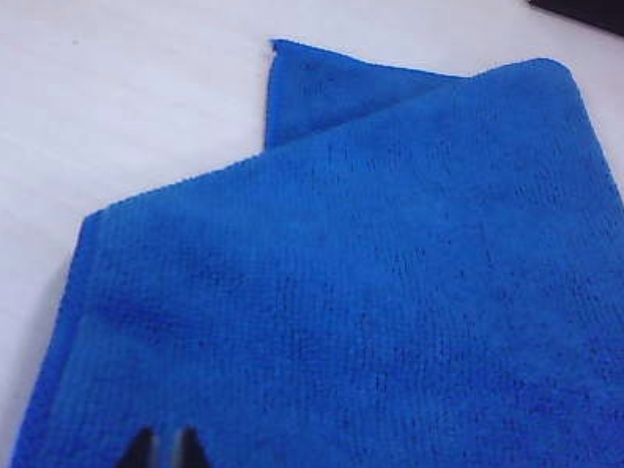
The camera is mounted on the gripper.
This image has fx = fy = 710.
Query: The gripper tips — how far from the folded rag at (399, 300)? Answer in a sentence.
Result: The distance from the fingertips to the folded rag at (399, 300) is 11.1 centimeters.
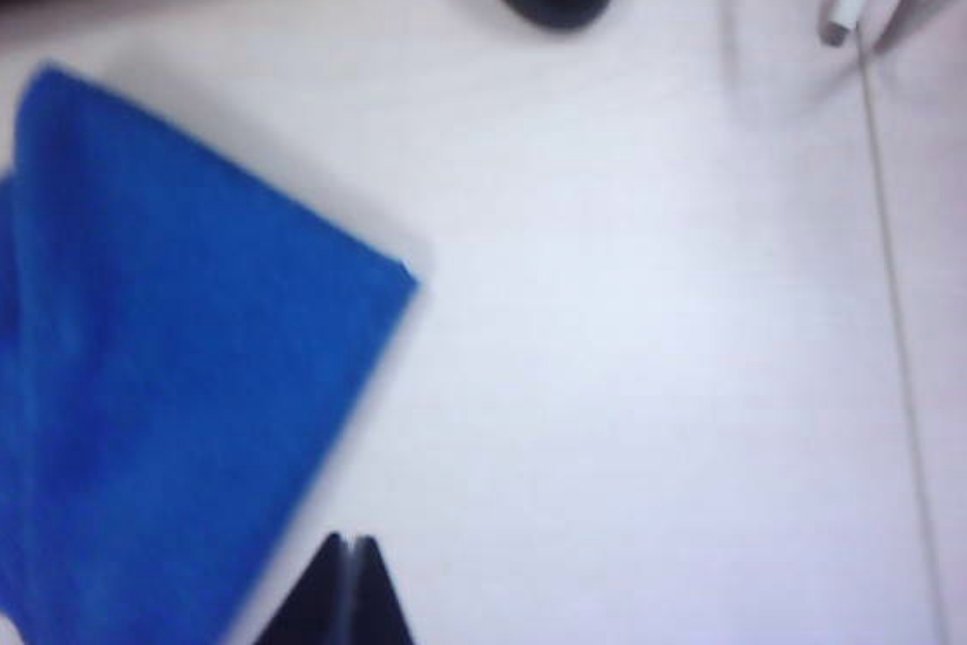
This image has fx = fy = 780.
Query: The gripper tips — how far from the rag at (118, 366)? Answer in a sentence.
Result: The distance from the fingertips to the rag at (118, 366) is 20.3 centimeters.
